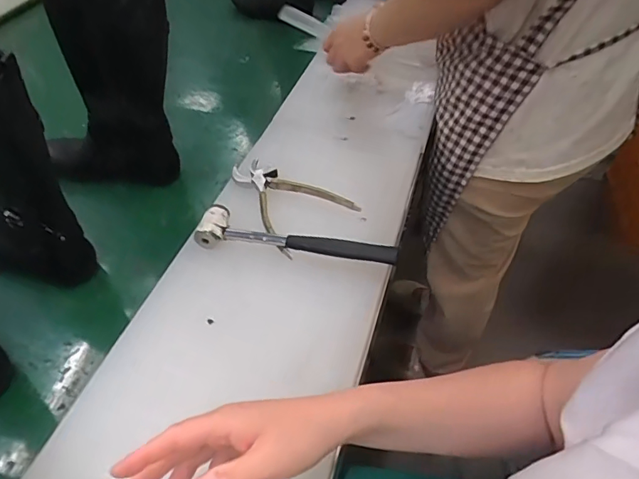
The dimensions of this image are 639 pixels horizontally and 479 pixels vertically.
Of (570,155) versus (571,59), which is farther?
(570,155)

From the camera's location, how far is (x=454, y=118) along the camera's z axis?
27.45 inches

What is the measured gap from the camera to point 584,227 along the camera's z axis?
1608 mm

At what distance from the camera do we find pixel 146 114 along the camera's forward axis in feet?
2.255

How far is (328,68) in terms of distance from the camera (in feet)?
2.751

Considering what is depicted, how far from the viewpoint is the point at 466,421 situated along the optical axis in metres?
0.396

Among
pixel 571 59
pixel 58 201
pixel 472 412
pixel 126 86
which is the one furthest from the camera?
pixel 126 86

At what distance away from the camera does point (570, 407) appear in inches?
13.26

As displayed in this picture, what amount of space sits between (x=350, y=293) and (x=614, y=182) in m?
1.272

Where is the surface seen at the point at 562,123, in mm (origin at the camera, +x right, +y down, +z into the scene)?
(313, -149, 651)

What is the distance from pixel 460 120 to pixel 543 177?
0.143 metres

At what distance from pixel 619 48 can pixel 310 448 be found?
582 mm

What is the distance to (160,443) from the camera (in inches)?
12.66

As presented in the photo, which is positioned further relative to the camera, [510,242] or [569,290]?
[569,290]

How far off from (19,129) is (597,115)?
672mm

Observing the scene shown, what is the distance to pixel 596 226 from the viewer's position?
63.49 inches

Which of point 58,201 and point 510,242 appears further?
point 510,242

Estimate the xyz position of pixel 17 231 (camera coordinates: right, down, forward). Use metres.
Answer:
(-0.348, -0.009, 0.542)

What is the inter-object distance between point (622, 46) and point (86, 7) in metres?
0.639

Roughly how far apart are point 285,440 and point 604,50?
1.874 ft

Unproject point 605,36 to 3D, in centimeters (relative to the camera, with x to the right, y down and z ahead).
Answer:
(32.7, -23.4, 58.2)

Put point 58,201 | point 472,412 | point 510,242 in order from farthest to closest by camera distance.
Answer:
point 510,242 → point 58,201 → point 472,412

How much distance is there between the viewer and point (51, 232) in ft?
1.773
